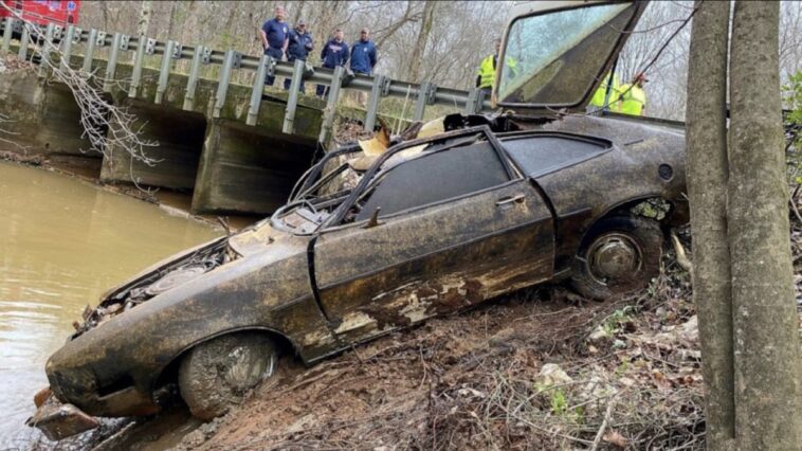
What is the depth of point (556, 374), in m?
3.754
